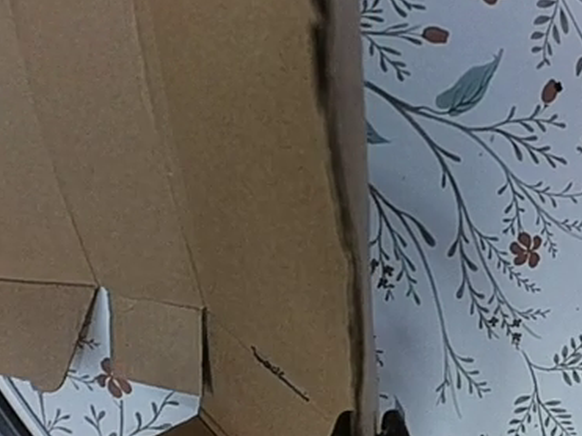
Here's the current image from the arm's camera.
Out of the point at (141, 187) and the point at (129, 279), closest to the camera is the point at (141, 187).
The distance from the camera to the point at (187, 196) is 17.1 centimetres.
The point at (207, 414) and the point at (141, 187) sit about 9.5 centimetres from each other.
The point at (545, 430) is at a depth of 21.1 centimetres.
